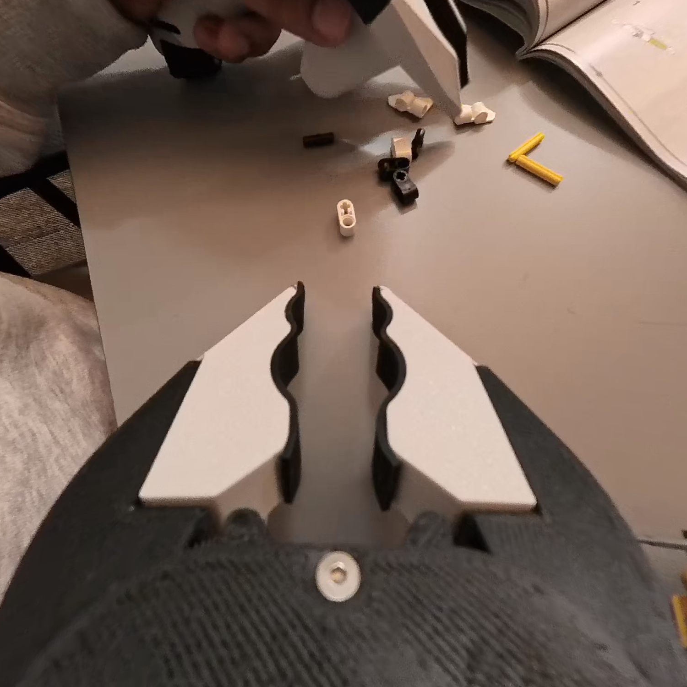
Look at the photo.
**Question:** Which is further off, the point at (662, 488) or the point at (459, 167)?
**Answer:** the point at (459, 167)

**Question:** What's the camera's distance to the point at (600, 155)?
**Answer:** roughly 18.4 cm

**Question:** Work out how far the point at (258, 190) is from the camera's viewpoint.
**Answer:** roughly 18.0 cm

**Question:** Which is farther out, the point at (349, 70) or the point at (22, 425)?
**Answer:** the point at (349, 70)

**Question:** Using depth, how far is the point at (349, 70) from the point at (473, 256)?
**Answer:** roughly 10.3 cm

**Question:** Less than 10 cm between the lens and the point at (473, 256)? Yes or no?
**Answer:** no

